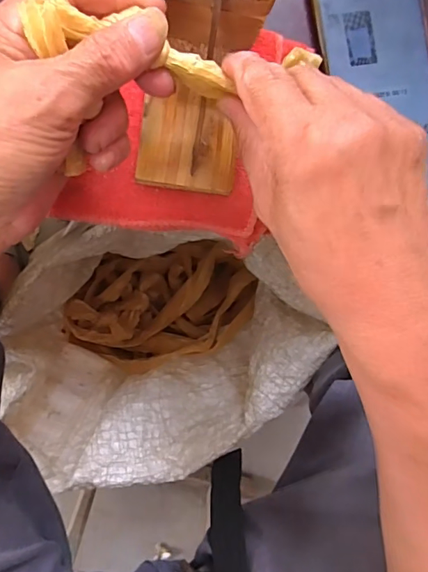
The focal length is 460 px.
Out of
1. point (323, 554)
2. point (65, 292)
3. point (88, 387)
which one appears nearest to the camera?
point (323, 554)

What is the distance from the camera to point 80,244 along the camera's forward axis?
1.382 ft

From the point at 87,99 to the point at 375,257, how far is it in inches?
5.40

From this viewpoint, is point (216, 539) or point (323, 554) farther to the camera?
point (216, 539)

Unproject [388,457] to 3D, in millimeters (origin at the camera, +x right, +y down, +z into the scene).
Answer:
(86, 84, 229)

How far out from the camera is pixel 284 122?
18.6 cm

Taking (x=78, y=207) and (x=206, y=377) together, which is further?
(x=206, y=377)

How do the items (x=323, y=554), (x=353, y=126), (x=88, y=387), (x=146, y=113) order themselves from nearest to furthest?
(x=353, y=126) < (x=146, y=113) < (x=323, y=554) < (x=88, y=387)

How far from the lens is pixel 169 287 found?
0.614 meters

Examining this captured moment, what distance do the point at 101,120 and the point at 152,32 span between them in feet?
0.151

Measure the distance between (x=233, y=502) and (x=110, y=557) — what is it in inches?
17.52

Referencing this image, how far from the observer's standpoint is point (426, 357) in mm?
194

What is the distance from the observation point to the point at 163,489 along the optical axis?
29.86 inches

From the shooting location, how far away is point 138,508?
29.67 inches

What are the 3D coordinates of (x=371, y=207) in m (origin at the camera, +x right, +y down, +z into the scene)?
(0.064, -0.032, 0.185)

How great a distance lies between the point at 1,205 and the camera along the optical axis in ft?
0.634

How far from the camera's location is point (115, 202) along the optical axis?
0.949ft

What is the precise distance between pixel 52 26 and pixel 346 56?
198 millimetres

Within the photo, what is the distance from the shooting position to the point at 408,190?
0.197 m

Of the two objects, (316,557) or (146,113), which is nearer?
(146,113)

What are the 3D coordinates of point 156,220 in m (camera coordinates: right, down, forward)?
(-0.037, -0.043, 0.297)

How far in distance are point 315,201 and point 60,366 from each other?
1.442ft
